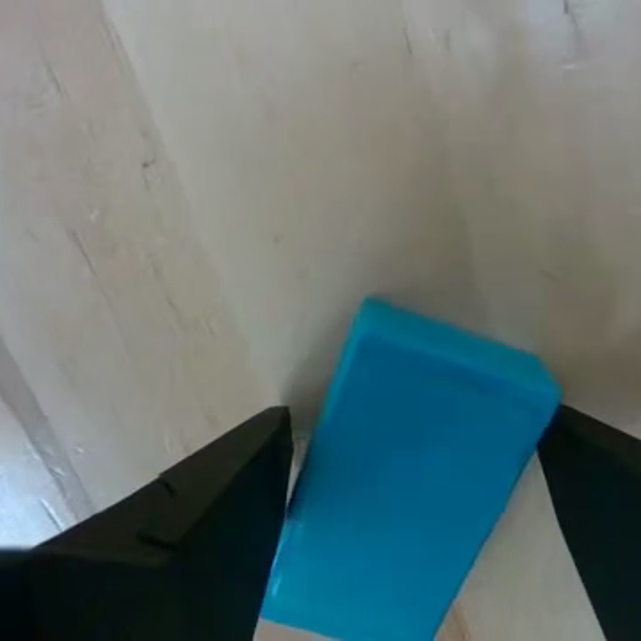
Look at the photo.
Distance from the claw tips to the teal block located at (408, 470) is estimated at 0.02 metres.
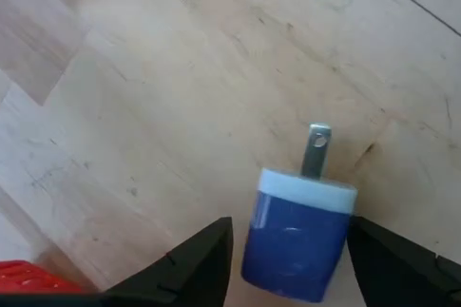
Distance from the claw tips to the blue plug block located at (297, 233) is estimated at 0.02 metres.
